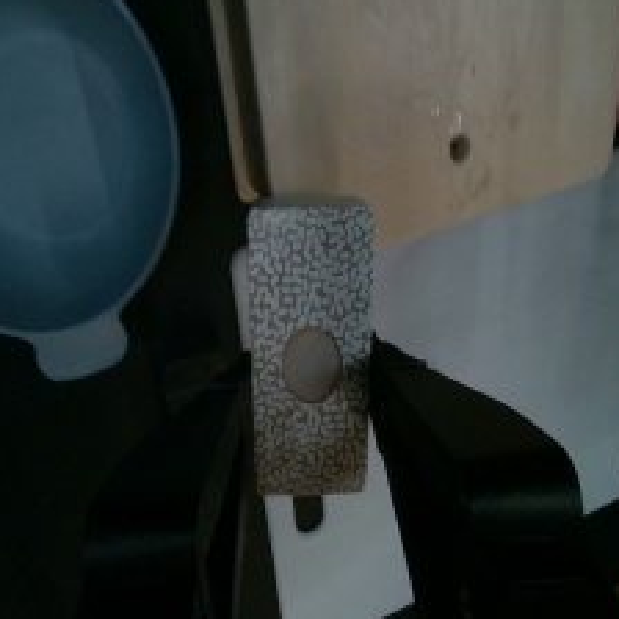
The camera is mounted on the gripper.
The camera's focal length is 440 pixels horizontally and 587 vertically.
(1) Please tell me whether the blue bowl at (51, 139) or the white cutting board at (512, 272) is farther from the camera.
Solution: The white cutting board is the more distant one.
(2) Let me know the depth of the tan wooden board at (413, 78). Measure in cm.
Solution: About 15.1 centimeters.
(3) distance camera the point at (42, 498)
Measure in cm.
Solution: The camera is 28.1 centimeters from the point at (42, 498).
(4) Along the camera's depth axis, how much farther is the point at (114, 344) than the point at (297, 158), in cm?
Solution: 11.5 centimeters more distance.
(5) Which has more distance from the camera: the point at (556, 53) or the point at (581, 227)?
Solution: The point at (581, 227) is the more distant one.
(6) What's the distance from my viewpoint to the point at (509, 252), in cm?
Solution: That's 31.7 centimeters.
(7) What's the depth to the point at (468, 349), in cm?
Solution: I'd say 33.3 centimeters.
